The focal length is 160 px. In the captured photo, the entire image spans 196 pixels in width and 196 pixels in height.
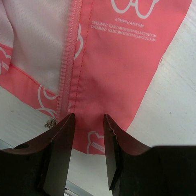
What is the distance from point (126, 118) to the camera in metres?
0.161

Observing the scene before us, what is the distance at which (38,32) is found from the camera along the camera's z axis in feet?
0.458

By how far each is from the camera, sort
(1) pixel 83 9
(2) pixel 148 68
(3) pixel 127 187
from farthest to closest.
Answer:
1. (2) pixel 148 68
2. (1) pixel 83 9
3. (3) pixel 127 187

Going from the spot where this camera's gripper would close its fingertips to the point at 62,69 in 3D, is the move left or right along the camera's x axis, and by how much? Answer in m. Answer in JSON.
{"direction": "left", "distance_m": 0.023}

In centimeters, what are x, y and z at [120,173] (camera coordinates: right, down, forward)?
(0.8, 2.8, 5.9)

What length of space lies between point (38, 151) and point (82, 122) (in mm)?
95

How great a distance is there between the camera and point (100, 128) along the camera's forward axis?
0.523 feet

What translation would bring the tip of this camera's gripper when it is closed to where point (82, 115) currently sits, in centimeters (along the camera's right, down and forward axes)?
(-0.7, -0.2, 0.5)

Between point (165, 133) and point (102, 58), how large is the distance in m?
0.106

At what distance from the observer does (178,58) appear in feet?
0.492

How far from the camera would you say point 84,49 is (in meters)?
0.136

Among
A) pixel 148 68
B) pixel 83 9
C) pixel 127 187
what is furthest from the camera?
pixel 148 68

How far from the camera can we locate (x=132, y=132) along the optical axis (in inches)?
6.77

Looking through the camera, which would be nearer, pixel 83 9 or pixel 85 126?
pixel 83 9

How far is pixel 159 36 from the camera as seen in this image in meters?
0.138

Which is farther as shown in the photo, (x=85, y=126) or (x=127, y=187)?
(x=85, y=126)

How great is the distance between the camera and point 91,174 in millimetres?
187

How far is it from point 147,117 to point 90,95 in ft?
0.215

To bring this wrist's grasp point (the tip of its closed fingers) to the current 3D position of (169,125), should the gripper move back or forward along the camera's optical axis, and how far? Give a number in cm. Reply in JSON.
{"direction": "forward", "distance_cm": 2.1}

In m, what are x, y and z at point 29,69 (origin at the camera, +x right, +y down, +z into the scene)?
(-0.064, -0.027, 0.149)

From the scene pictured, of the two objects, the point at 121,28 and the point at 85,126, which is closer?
the point at 121,28

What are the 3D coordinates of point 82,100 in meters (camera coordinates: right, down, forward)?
(-0.015, 0.002, 0.150)

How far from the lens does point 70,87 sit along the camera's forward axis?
0.480 ft

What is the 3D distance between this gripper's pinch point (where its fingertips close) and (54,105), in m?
0.036

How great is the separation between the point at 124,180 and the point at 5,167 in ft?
0.146

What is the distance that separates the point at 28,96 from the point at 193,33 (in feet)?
0.532
